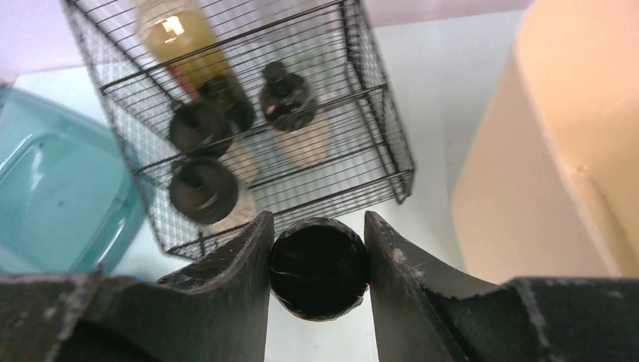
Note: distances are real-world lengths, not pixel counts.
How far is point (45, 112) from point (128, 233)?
0.837ft

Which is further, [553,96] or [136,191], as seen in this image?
[136,191]

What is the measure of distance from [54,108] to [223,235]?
0.36 m

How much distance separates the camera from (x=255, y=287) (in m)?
0.10

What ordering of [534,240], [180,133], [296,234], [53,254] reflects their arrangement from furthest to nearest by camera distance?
[53,254], [180,133], [534,240], [296,234]

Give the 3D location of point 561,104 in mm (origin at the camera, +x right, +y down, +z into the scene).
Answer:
(207, -67, 276)

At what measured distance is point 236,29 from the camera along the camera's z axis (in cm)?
52.2

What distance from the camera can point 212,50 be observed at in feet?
1.04

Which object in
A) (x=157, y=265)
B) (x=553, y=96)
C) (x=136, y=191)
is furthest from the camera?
(x=157, y=265)

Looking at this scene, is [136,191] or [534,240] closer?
[534,240]

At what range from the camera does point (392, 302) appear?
3.61 inches

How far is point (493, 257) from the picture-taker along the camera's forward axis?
0.26 m

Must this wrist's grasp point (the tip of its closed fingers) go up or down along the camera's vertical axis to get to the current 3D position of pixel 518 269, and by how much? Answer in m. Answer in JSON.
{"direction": "down", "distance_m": 0.042}

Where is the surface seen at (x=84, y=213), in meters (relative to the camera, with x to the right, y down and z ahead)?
(-0.359, 0.047, 0.485)

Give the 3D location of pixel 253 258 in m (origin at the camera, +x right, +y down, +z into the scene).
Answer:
(-0.021, 0.023, 0.097)

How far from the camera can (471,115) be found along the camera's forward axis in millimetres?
435

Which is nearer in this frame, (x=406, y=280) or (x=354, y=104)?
(x=406, y=280)

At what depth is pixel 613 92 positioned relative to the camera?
0.27 m

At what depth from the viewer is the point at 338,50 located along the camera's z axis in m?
0.50

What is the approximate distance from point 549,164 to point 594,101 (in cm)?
19.7

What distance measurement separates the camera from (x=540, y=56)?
0.21 m

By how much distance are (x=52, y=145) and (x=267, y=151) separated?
39.1cm

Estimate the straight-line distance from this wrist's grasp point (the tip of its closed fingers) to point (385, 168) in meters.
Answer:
0.29

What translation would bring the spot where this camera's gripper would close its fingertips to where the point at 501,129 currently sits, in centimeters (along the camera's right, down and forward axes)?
(11.5, -5.1, 5.7)

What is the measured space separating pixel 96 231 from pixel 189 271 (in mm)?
374

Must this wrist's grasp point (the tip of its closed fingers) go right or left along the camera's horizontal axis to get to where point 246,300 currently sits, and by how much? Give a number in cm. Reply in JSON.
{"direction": "left", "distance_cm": 2.0}

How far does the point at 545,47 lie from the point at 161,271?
1.541ft
